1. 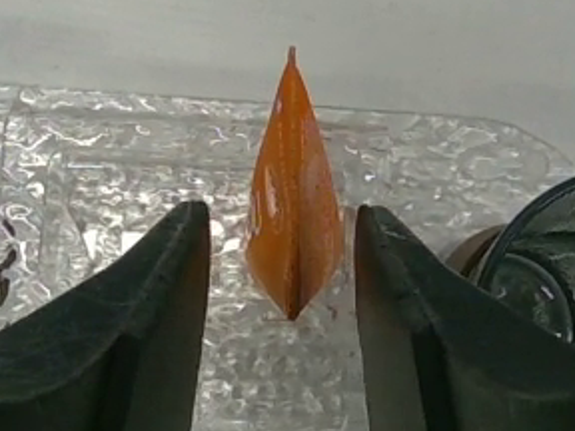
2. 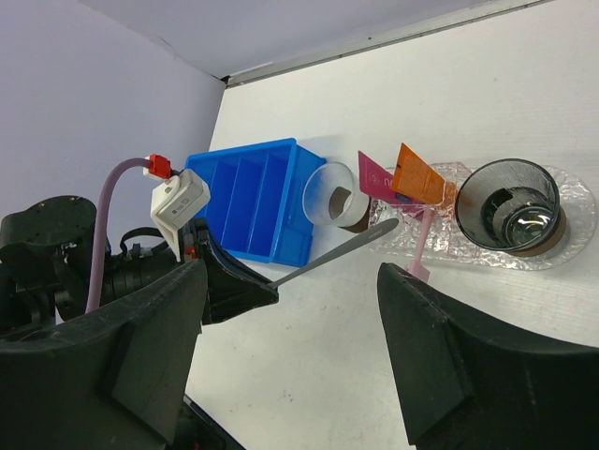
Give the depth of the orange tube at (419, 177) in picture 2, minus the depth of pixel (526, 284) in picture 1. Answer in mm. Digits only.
104
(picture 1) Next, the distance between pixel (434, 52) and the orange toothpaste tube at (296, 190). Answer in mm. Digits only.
181
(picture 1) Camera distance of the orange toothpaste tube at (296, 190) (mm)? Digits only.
135
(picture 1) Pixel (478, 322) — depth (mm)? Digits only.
90
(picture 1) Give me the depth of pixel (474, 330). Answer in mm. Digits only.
87
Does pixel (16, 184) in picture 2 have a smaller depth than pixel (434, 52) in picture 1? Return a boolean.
false
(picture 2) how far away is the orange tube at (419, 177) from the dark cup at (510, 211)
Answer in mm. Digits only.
108
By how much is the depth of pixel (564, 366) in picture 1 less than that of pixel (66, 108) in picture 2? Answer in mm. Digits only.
683
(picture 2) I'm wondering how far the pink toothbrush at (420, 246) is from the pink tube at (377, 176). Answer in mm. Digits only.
87
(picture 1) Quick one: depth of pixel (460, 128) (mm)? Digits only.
295
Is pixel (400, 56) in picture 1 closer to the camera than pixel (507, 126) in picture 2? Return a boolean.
true
